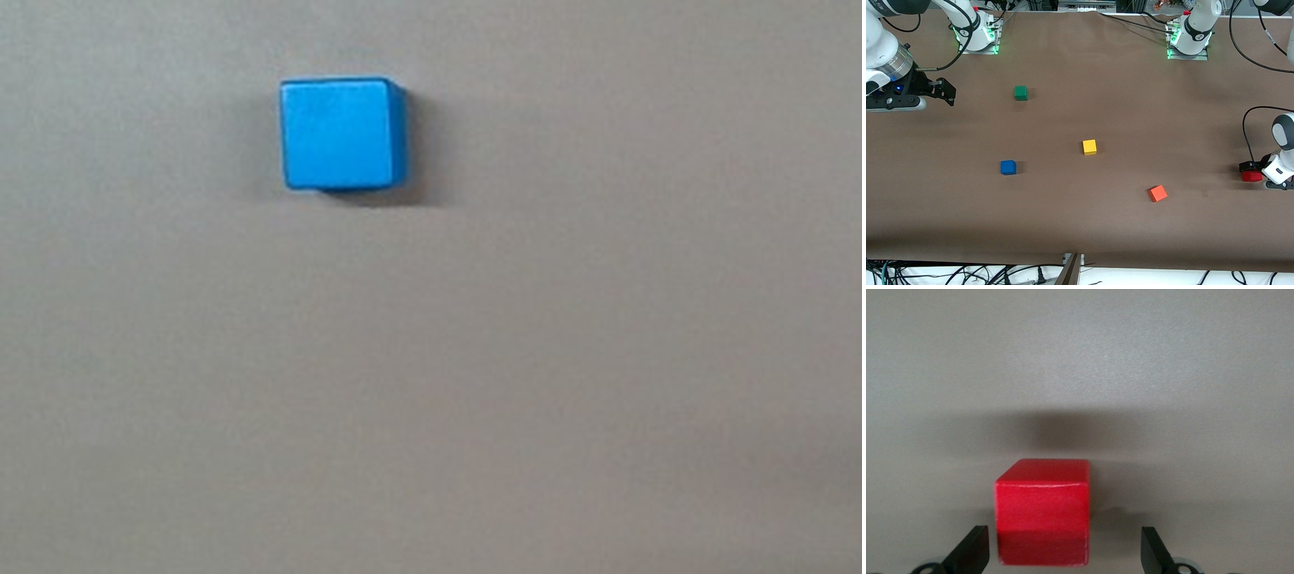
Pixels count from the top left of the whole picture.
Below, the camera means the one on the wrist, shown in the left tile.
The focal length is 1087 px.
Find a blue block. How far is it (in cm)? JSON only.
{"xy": [345, 132], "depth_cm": 49.0}
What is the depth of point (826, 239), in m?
0.55
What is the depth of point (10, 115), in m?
0.53
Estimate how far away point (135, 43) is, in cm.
53.2
